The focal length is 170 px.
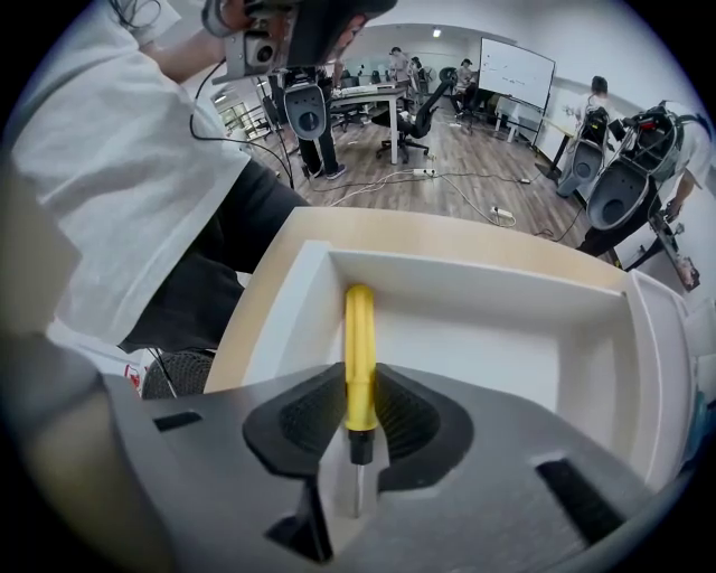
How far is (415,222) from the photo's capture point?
7.14 inches

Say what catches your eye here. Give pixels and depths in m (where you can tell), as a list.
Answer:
- open white box (481,285)
- screwdriver (359,358): 0.099 m

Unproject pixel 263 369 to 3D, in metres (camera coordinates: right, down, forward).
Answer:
(-0.055, 0.052, 0.083)

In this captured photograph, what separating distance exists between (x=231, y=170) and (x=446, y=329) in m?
0.303

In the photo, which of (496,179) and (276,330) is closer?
(276,330)

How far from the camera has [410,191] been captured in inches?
54.28

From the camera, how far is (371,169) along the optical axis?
165.9 cm

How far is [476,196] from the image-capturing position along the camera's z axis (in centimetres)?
125.6

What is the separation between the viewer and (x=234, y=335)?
15.2 centimetres

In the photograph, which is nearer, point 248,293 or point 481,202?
point 248,293

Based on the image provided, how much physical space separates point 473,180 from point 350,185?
127.1 centimetres

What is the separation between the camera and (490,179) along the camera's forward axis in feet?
4.458

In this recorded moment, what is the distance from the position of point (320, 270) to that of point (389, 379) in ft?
0.250

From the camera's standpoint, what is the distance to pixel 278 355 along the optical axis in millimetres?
81

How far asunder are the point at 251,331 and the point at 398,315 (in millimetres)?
148

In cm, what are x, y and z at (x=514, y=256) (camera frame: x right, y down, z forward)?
(16.9, -2.6, 14.4)

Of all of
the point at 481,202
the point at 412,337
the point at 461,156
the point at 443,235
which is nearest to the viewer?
the point at 412,337

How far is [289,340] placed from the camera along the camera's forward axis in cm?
8.5
